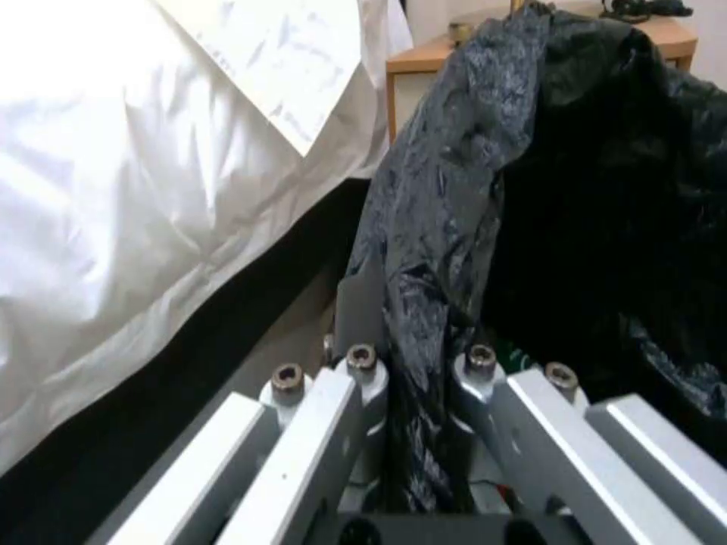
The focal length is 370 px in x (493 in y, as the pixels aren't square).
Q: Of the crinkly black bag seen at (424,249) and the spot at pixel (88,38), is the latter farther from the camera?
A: Yes.
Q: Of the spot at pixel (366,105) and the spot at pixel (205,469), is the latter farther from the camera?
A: No.
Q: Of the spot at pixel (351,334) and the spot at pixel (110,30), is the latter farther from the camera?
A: Yes.
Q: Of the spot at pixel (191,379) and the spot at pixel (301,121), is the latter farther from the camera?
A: No.
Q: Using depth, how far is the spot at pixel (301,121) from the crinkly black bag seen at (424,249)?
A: 28.1 cm.
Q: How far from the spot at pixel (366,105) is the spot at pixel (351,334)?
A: 39.6 cm.
